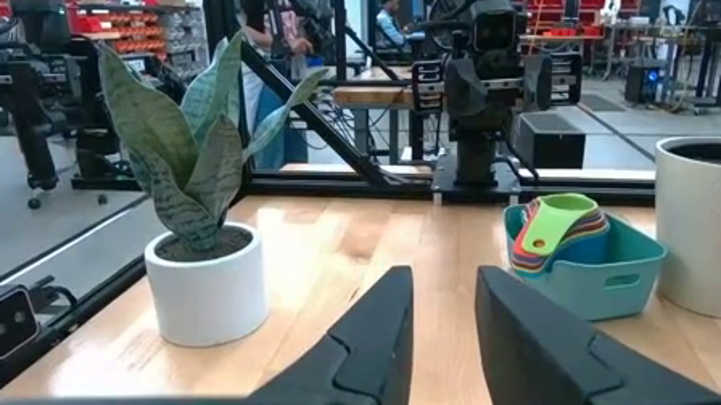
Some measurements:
What distance separates the spot at (338, 76) from the camera? Answer: approximately 2081 mm
Which of these two is further from the camera: the spot at (219, 151), the spot at (31, 261)? Answer: the spot at (31, 261)
Which is the more faraway one, the spot at (341, 325) or the spot at (517, 166)? Answer: the spot at (517, 166)
Depth to the spot at (61, 327), please. Answer: approximately 464 mm
Compute the depth of the spot at (45, 16) in camera coordinates. Answer: approximately 777 mm
Can you measure the spot at (341, 325) to the spot at (45, 16)? Answer: approximately 876 mm
How far would I have to move to get from the spot at (219, 151) to the spot at (31, 261) in a straight line? Answer: approximately 2614 mm
